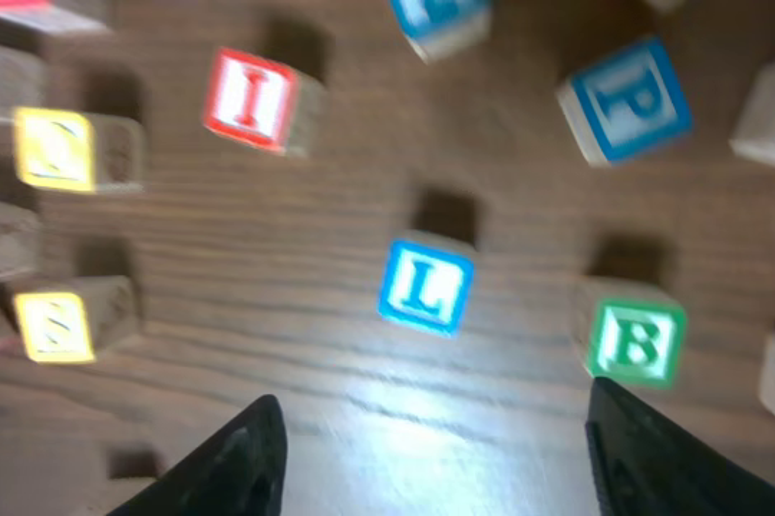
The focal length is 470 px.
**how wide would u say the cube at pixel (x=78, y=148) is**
around 3.0 cm

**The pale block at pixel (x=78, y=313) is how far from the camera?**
around 19.0 cm

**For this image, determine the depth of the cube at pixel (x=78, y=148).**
around 17.6 cm

